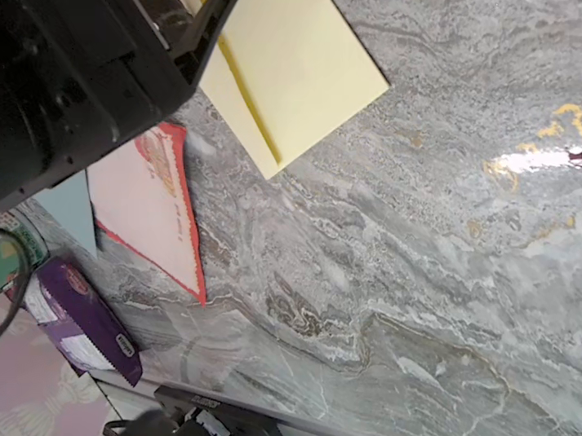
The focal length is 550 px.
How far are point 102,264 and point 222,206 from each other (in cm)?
24.6

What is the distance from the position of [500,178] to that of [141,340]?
1.607ft

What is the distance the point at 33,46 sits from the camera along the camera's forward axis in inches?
6.70

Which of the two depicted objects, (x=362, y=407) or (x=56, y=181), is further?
(x=362, y=407)

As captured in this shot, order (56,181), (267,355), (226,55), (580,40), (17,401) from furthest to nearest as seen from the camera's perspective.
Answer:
(17,401)
(267,355)
(226,55)
(56,181)
(580,40)

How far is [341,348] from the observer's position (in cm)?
36.9

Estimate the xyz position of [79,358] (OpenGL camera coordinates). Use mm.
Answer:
(-207, -131, -683)

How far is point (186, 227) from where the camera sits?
1.374 feet

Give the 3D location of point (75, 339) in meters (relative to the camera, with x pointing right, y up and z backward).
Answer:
(-0.200, -0.105, -0.644)

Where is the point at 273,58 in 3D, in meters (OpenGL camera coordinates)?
(-0.007, 0.071, -0.261)

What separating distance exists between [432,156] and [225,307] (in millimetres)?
262

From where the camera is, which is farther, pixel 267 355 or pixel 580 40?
pixel 267 355

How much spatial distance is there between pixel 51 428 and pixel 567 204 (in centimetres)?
78.6

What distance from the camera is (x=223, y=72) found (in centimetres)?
29.2

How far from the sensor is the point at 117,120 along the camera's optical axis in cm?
17.1

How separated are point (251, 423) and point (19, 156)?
1.300ft

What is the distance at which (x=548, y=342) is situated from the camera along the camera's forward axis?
24.0 cm

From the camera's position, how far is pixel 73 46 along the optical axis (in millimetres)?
167

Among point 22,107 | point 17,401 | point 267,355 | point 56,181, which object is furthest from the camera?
point 17,401

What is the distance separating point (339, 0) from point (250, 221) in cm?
16.9

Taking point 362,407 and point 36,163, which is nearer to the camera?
point 36,163

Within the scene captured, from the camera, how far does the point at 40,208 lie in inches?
23.70

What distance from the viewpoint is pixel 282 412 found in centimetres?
49.5
